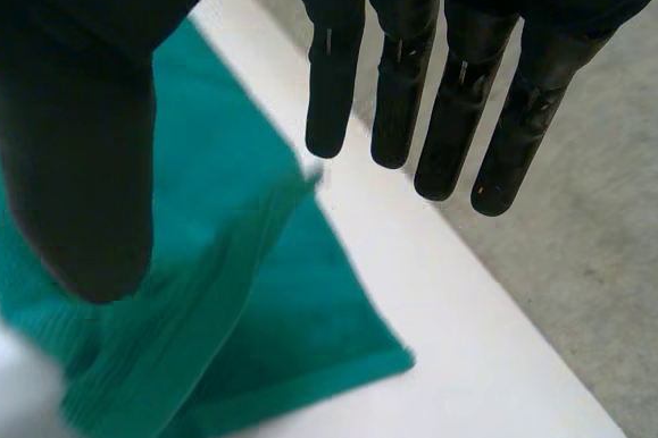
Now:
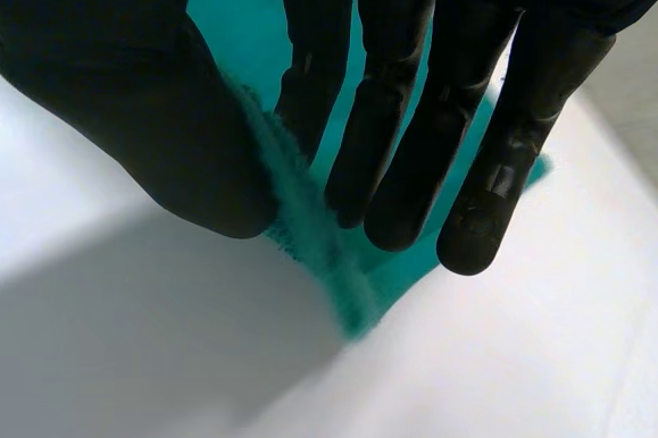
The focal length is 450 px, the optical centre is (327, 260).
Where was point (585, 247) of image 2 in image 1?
[516, 426]
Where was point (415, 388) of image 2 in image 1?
out of view
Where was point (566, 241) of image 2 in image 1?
[499, 422]
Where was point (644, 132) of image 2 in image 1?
[547, 306]
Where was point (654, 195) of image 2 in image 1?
[564, 361]
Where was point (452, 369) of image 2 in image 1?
out of view
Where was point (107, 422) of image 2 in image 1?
out of view
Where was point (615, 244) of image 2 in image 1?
[540, 418]
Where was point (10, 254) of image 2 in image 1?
out of view
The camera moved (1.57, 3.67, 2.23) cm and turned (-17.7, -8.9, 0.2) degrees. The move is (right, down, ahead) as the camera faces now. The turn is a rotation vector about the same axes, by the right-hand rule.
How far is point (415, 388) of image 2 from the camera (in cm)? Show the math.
Match in image 1: out of view, so can't triangulate
Estimated depth ≈ 22.2 cm
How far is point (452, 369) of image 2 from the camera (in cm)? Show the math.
Match in image 1: out of view, so can't triangulate
Estimated depth ≈ 24.0 cm
